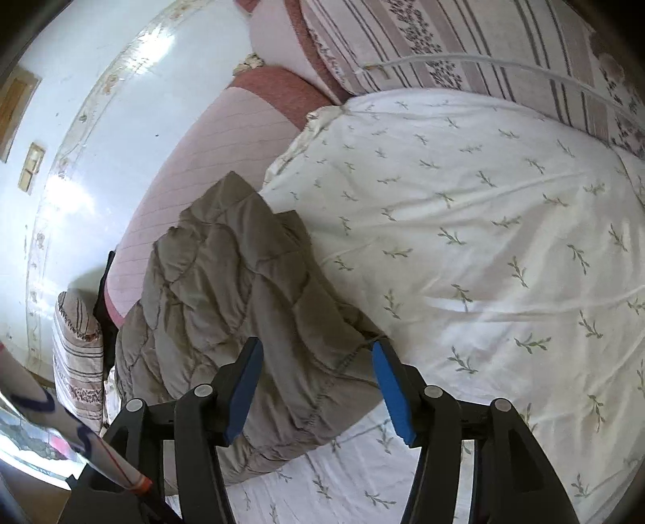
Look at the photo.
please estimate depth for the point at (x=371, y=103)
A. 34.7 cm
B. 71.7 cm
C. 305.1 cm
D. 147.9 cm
A.
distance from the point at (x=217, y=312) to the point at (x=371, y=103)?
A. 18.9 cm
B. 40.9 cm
B.
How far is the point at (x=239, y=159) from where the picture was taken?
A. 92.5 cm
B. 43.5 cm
B.
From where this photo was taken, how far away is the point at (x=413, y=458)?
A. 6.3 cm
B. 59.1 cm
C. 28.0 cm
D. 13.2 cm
D.
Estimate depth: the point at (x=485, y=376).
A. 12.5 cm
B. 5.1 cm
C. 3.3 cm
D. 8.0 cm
A.
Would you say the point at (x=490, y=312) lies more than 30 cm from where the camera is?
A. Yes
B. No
B.
